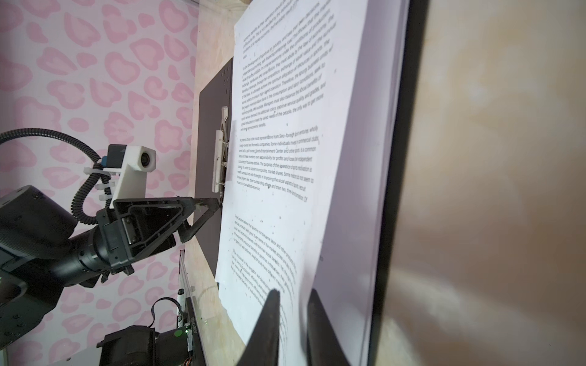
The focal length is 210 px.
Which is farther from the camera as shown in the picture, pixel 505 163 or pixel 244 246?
pixel 244 246

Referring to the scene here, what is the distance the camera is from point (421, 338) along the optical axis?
0.259 feet

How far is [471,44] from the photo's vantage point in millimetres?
69

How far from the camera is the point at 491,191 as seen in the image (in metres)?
0.06

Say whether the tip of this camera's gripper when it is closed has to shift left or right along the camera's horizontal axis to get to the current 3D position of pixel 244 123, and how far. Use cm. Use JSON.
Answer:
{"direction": "left", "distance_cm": 4.8}

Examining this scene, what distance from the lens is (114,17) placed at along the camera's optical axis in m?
0.52

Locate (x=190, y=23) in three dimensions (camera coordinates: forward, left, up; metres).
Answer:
(0.601, 0.296, 0.440)

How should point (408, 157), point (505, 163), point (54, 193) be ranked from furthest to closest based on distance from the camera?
point (54, 193), point (408, 157), point (505, 163)

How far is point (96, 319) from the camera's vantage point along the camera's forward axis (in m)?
0.61

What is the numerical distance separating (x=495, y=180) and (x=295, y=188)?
96 mm

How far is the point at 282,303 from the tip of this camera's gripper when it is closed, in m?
0.07

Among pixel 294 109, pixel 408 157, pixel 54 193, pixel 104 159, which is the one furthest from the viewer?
pixel 54 193

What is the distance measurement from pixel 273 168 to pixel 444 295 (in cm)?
12.3

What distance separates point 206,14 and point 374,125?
53.9 centimetres

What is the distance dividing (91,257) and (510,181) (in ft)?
1.21

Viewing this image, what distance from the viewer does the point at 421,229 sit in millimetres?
80

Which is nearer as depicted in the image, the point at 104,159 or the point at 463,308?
the point at 463,308

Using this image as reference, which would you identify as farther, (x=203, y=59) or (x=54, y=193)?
(x=54, y=193)

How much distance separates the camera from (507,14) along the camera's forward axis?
6.2cm

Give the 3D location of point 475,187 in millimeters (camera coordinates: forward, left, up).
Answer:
(67, -60, -1)

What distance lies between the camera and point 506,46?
6.2 centimetres

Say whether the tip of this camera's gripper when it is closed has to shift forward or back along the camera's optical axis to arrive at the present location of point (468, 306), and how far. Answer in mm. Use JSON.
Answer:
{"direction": "back", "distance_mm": 27}

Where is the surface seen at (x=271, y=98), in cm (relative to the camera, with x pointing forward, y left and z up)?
(17.1, 1.7, 6.7)

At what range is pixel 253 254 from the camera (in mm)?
191

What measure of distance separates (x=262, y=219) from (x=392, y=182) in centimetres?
11.5

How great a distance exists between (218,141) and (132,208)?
119mm

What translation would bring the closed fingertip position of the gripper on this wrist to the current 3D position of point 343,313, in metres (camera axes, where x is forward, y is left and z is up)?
(0.010, -0.027, -0.011)
